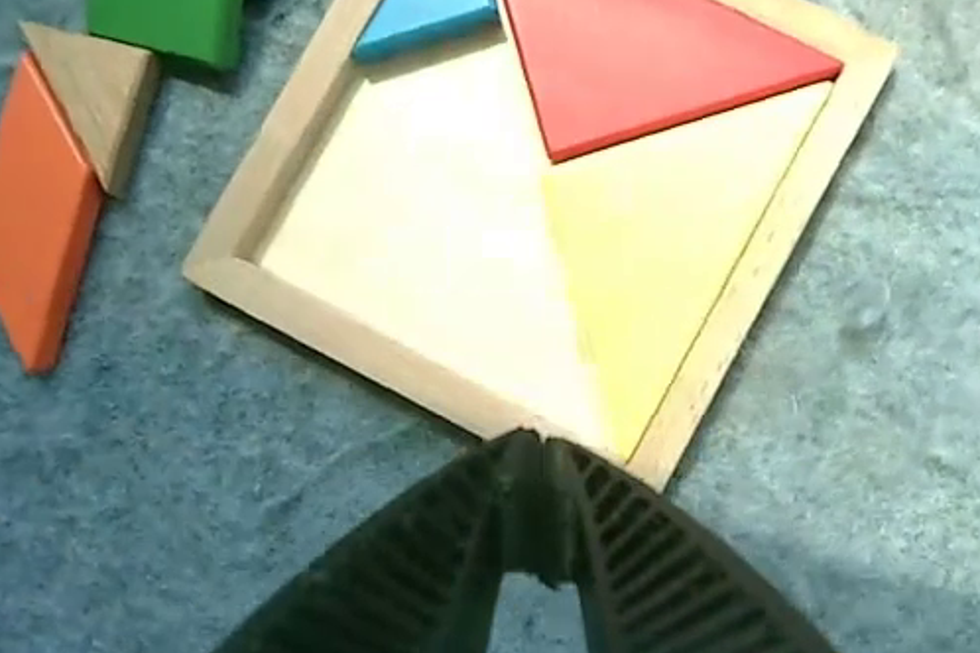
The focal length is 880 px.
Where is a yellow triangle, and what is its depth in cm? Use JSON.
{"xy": [658, 211], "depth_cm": 19.7}
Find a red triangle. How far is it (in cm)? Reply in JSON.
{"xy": [630, 54], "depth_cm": 19.9}
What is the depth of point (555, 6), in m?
0.201
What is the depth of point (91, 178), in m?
0.205
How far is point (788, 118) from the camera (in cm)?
19.7
